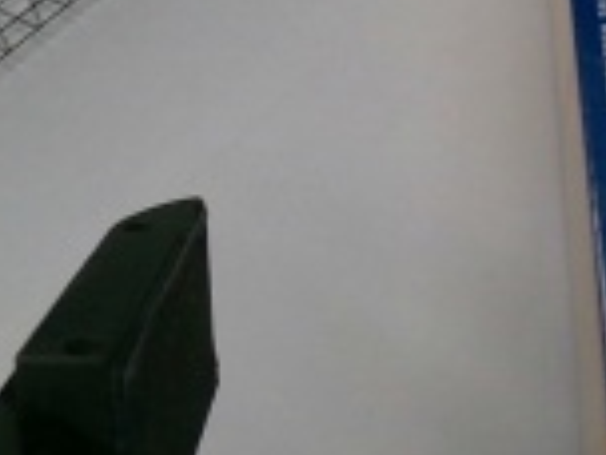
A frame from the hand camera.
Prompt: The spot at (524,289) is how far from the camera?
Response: about 8.6 inches

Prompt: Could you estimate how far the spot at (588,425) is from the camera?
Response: about 7.5 inches

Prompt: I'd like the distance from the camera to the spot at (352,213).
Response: about 9.4 inches

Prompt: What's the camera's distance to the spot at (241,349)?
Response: about 8.7 inches

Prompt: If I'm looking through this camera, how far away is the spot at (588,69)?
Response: about 7.2 inches

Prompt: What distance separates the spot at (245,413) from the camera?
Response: about 8.4 inches

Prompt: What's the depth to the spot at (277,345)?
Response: about 8.7 inches

